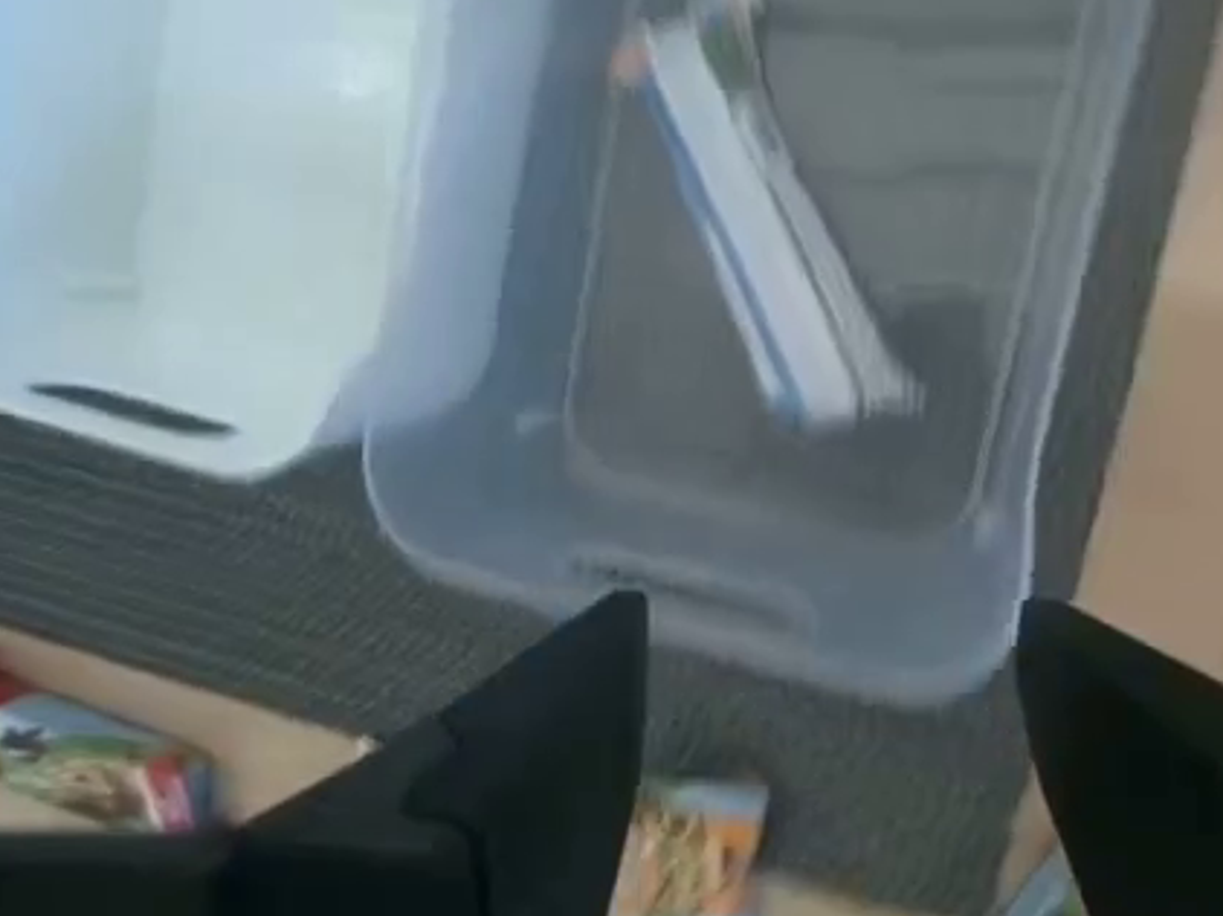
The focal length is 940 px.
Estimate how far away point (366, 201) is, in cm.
27.5
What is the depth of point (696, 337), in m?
0.262
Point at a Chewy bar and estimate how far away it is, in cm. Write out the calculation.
Position in the image: (102, 766)
Edge pixels: (48, 801), (92, 709)
Size in pixels = √((92 - 48)² + (801 - 709)²) = 102 px
Actual size ≈ 3.5 cm
Depth = focal length × actual size / size in pixels = 940 × 3.5 / 102 = 32.3 cm
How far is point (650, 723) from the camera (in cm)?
28.3
